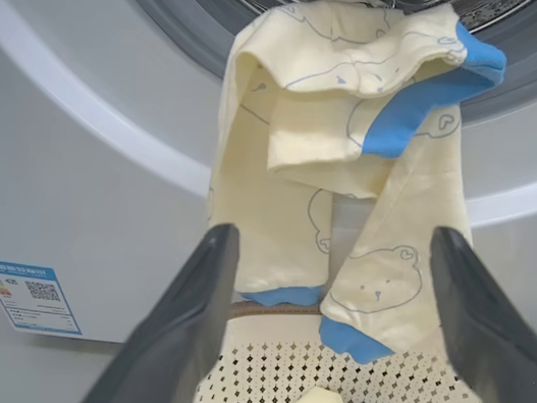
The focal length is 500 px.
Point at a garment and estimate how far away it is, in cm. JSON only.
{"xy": [354, 71], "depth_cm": 27.4}
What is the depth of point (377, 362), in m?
0.452
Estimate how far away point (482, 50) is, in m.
0.266
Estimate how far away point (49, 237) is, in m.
0.381
